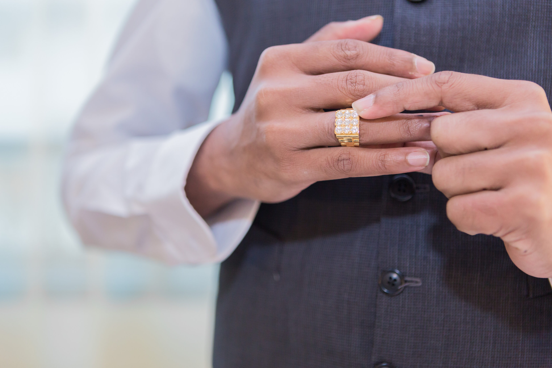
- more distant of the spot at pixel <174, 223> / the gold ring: spot at pixel <174, 223>
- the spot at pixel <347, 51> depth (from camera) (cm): 29.4
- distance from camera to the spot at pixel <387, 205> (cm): 32.3
